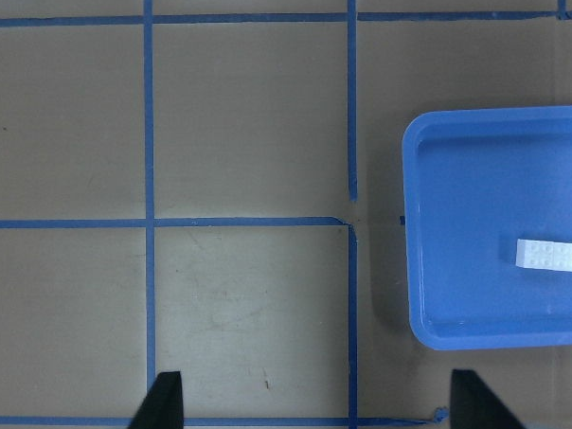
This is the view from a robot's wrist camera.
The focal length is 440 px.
teleop check: sideways distance from claw to the blocks? Answer: 28.7 cm to the right
Sideways move to line up with the tray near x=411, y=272, please. Answer: 12.8 cm to the right
If the end effector travels 20 cm straight along where it's pointed, does it stop short of the blocks? Answer: Yes
